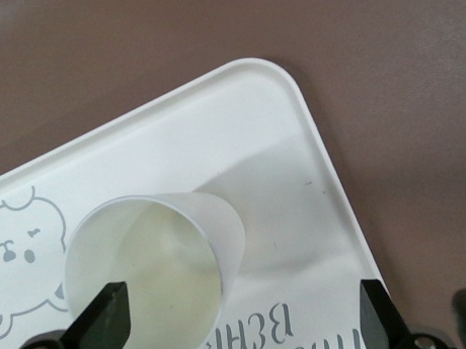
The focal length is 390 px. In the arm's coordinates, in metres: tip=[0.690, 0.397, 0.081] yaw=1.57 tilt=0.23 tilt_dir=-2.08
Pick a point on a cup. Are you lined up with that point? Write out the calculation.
Cup: at (155, 278)
Where the gripper would land: (277, 239)
Error right in the image ~ -0.069 m
Error up in the image ~ -0.019 m
Image right, in the arm's axes = (cos(yaw), sin(yaw)) = (cos(1.57), sin(1.57)) = (0.001, 1.000)
Image up, in the arm's axes = (-sin(yaw), cos(yaw)) = (-1.000, 0.001)
Move = error right * image right + error up * image up = -0.069 * (0.001, 1.000) + (-0.019) * (-1.000, 0.001) = (0.019, -0.069) m
Target = tip + move = (0.690, 0.397) + (0.019, -0.069) = (0.709, 0.328) m
Distance to move = sqrt(0.019**2 + (-0.069)**2) = 0.072 m
Lined up (within 0.02 m)? 0.072 >= 0.02, so no
